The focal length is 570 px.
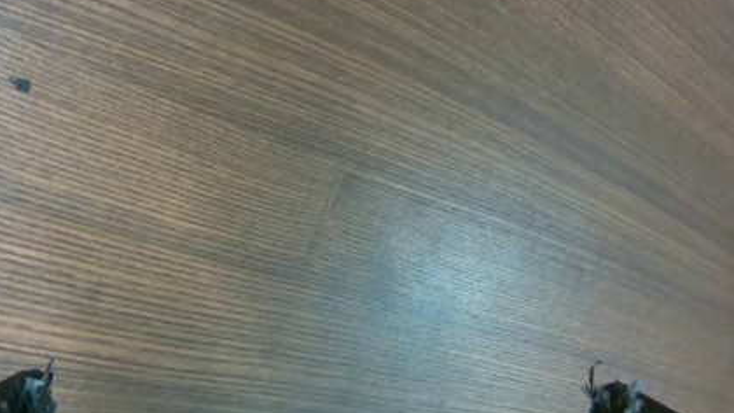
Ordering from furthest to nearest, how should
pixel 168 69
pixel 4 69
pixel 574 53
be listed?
pixel 574 53, pixel 168 69, pixel 4 69

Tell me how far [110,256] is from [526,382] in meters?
0.233

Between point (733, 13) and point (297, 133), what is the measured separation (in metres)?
0.293

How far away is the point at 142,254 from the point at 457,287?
150mm

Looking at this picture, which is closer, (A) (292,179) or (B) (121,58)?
(B) (121,58)

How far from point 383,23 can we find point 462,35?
0.041 meters

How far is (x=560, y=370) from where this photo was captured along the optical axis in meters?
0.333

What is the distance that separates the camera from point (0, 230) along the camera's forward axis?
0.176 m

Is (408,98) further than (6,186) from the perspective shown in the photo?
Yes

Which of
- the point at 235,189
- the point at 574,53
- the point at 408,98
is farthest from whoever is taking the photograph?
the point at 574,53

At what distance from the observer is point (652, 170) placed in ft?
1.122

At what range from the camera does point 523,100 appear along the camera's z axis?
280 mm

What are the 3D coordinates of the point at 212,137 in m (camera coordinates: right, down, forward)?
(-0.057, -0.025, 0.206)

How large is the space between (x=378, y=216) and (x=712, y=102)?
24.5cm

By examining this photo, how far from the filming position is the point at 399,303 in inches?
10.40

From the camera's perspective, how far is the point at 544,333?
0.320 m

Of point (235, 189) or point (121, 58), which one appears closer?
point (121, 58)

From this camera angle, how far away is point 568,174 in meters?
0.306

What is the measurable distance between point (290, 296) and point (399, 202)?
0.063 meters

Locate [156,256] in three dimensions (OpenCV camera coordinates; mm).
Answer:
(-77, 18, 203)

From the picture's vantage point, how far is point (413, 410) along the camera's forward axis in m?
0.281

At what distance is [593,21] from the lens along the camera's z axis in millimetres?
295

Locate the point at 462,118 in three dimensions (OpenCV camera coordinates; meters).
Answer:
(0.043, -0.040, 0.263)
